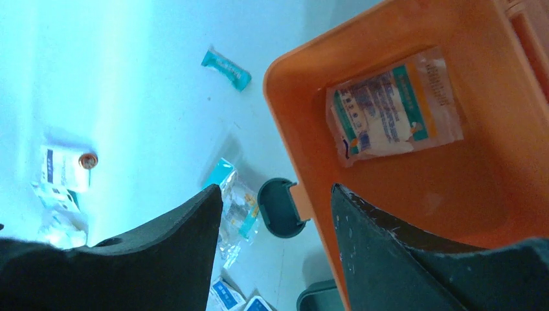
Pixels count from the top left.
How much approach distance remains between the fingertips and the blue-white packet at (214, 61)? 249 millimeters or so.
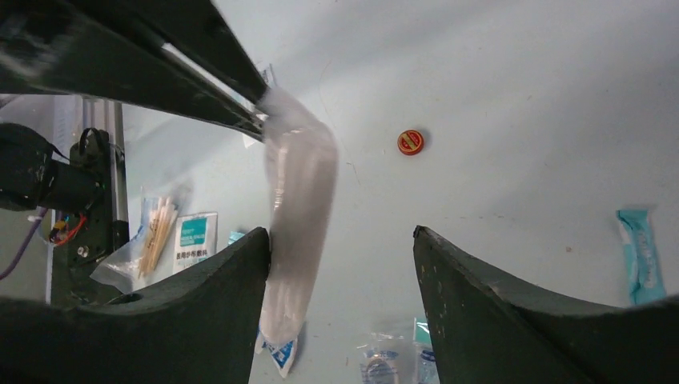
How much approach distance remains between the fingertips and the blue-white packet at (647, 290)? 23 millimeters or so.
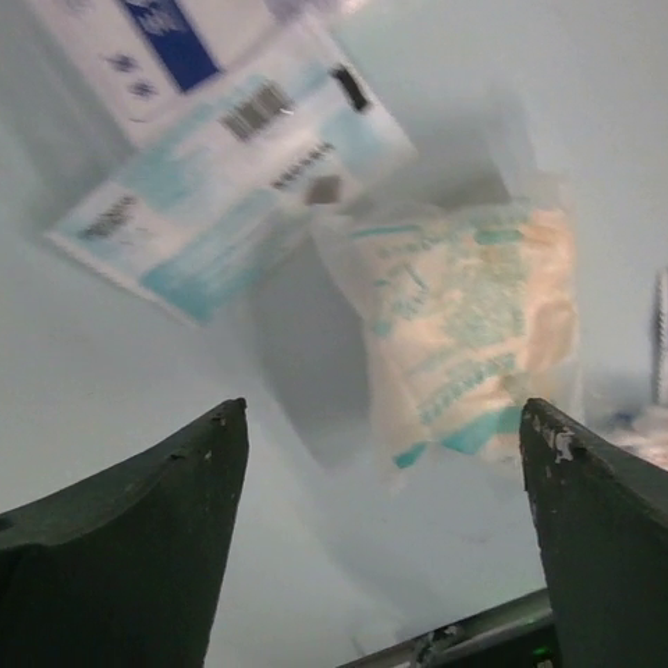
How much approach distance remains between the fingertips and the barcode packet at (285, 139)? 80 millimeters or so.
